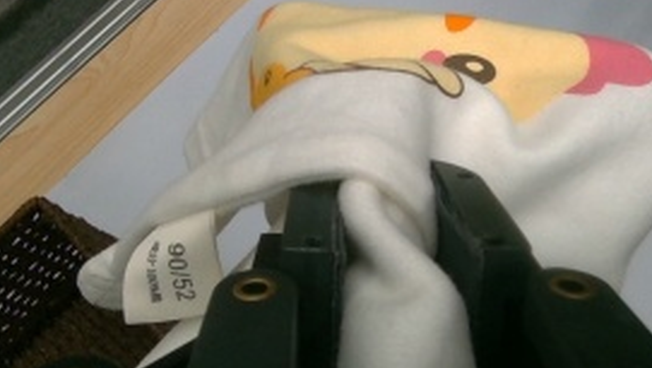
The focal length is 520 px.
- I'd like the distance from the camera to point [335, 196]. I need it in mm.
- 99 millimeters
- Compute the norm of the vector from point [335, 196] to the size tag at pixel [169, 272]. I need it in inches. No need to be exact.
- 2 inches
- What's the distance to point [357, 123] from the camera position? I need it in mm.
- 112 millimeters
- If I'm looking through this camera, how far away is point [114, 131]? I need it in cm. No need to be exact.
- 49 centimeters
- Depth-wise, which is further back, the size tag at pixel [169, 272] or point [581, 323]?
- the size tag at pixel [169, 272]
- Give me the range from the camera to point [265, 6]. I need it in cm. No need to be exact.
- 53 centimeters
